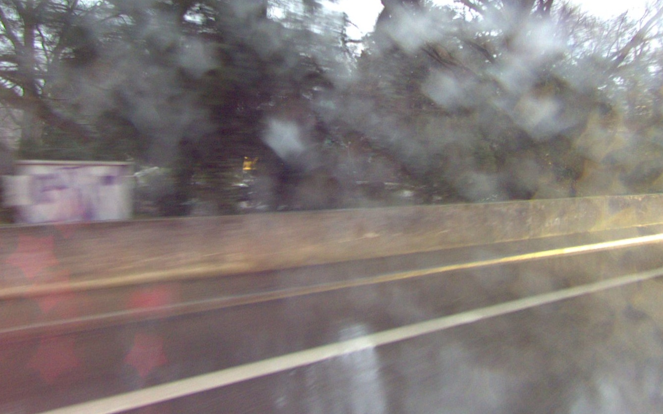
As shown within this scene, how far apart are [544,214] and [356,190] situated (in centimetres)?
439

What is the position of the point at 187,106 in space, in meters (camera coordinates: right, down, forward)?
(-2.17, -1.45, 7.22)

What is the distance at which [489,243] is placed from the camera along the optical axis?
994 cm

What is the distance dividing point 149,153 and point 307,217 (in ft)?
8.84

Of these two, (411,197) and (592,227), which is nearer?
(411,197)

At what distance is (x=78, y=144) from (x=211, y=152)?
500 centimetres

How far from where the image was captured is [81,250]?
567cm

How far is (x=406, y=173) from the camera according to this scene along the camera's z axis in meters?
11.3

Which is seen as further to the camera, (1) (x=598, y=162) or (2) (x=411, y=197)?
(1) (x=598, y=162)

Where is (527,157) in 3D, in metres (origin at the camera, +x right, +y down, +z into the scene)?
(5.06, -1.24, 12.93)

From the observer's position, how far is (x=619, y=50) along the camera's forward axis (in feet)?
55.5

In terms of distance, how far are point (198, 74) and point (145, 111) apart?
42.1 inches

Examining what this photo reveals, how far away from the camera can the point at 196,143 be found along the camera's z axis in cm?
759

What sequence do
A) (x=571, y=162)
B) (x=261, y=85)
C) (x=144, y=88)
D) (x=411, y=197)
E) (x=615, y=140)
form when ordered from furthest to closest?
(x=615, y=140) → (x=571, y=162) → (x=411, y=197) → (x=261, y=85) → (x=144, y=88)

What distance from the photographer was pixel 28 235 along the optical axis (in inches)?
210

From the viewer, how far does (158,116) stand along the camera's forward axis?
707 cm

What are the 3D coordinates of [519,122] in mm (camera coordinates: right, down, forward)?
(4694, -2056, 12451)

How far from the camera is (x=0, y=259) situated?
17.0 ft

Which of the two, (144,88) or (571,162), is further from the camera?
(571,162)

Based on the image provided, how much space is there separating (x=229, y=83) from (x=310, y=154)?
7.45 feet

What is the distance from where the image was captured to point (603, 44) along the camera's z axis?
1526cm

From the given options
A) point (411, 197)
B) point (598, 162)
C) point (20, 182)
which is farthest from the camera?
point (598, 162)

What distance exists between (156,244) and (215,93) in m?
2.83
